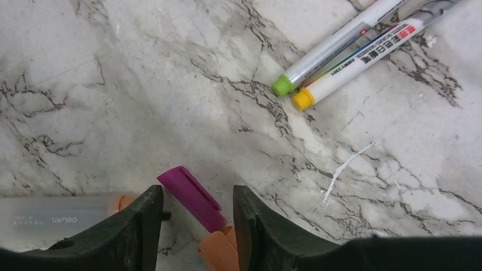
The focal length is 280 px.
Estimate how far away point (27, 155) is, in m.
0.161
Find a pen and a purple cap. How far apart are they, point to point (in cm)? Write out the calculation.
Pen: at (386, 43), depth ≈ 13.8 cm
Purple cap: at (177, 179), depth ≈ 14.9 cm
Difference across the image ≈ 12.6 cm
Depth difference = 14.9 - 13.8 = 1.1 cm
Straight-line distance = √(difference across the image² + depth difference²) = √(12.6² + 1.1²) = 12.6 cm
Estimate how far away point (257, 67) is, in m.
0.152
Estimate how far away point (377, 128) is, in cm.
15.1
